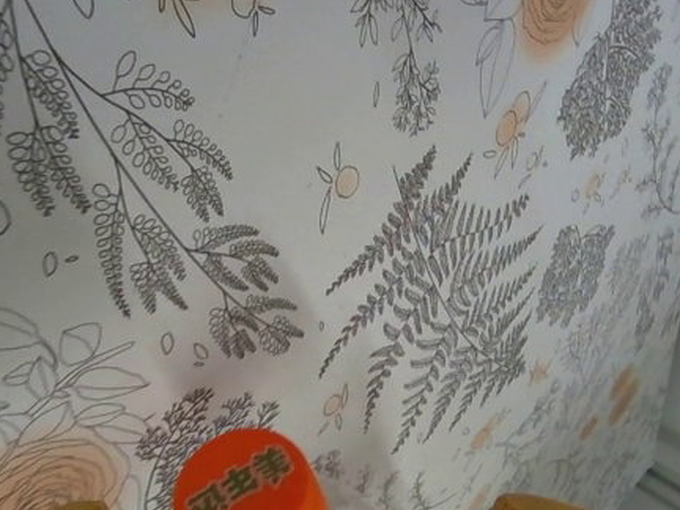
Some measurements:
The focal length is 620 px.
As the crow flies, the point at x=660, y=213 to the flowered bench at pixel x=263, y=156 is 27.0 centimetres.
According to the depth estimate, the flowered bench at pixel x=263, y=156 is 13.3 centimetres from the camera.
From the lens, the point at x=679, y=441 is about 69.5 centimetres away.
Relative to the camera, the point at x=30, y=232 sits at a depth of 10.3 centimetres.
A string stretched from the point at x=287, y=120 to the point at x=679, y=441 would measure 71.9 centimetres.
